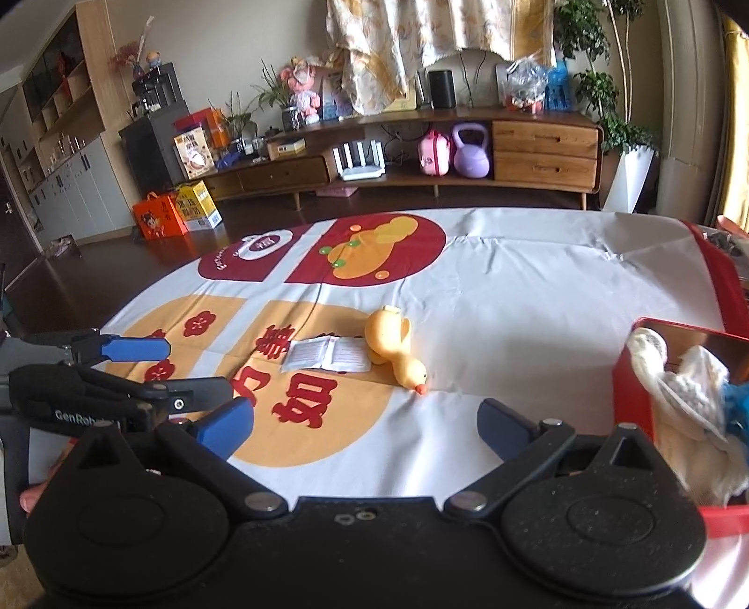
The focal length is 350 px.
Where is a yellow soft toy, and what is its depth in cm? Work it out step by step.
Pixel: (386, 330)
Edges: (372, 361), (410, 348)
Apparent size = √((410 − 372)² + (361 − 348)²) = 40 px
Actual size ≈ 4.0 cm
Depth = focal length × actual size / apparent size = 350 × 4.0 / 40 = 35.0 cm
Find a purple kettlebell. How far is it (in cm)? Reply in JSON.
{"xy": [472, 161], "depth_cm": 140.6}
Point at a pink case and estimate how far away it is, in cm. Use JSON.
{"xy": [435, 149], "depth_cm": 143.6}
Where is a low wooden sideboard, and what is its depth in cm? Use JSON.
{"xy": [550, 151], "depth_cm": 123.4}
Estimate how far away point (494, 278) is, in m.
0.410
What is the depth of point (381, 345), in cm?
32.7
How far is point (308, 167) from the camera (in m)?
1.672
